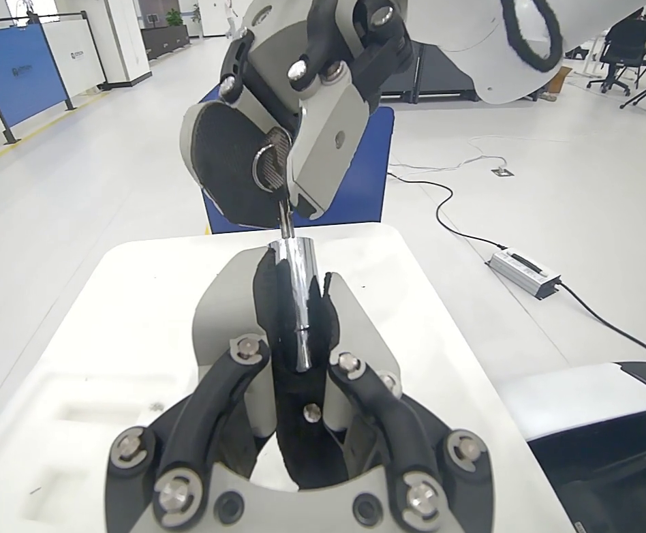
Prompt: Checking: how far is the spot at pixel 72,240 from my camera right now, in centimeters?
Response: 172.4 cm.

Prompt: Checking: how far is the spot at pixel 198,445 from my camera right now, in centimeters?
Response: 6.6 cm.

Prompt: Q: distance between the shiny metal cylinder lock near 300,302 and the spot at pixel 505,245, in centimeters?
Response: 189.5 cm.

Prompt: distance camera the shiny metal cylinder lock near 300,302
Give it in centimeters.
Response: 11.6 cm.

